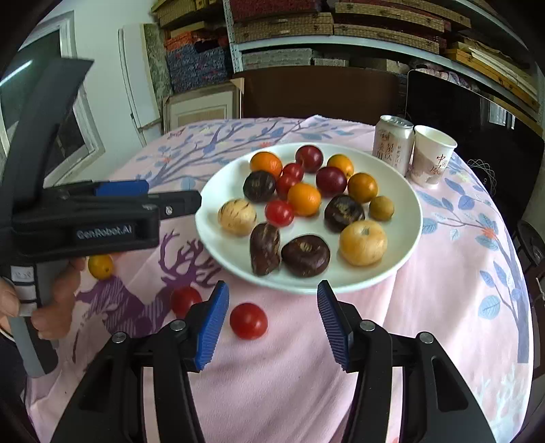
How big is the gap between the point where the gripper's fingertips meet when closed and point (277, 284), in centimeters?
1.6

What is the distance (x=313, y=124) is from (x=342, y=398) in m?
0.515

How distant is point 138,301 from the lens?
0.180 m

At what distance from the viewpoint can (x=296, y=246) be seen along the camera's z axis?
175 millimetres

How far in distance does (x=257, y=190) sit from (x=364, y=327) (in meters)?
0.197

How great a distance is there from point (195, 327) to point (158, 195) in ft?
0.276

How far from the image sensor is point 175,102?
110.2cm

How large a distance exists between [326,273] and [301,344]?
0.215 ft

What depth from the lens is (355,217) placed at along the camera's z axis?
0.198 meters

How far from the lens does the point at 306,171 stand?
29.0cm

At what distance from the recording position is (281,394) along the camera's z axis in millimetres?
118

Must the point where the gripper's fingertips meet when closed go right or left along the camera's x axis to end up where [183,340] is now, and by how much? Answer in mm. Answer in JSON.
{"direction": "left", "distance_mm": 37}

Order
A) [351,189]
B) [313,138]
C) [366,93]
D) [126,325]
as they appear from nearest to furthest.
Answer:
[126,325] < [351,189] < [313,138] < [366,93]

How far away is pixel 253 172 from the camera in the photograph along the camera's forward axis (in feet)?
0.821

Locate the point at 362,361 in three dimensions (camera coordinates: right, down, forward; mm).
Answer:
(33, 48, 62)

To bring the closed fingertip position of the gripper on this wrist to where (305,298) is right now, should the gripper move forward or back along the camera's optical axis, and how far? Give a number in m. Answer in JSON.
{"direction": "forward", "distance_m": 0.043}

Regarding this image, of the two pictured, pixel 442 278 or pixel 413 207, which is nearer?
pixel 442 278

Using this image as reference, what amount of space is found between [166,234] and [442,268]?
1.062 ft

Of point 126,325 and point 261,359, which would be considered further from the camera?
point 126,325

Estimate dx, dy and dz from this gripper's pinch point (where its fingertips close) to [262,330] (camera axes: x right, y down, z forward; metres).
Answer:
(-0.009, 0.037, 0.016)

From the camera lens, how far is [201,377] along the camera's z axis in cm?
13.0

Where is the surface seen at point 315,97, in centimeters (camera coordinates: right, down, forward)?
(21.1, -67.8, 88.2)

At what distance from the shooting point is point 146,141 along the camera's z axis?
3.908 feet

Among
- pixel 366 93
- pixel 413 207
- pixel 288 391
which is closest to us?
pixel 288 391

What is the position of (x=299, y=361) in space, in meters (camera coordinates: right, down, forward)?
(0.019, 0.097, 0.135)

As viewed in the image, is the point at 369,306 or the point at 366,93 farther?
the point at 366,93

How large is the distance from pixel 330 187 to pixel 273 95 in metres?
0.993
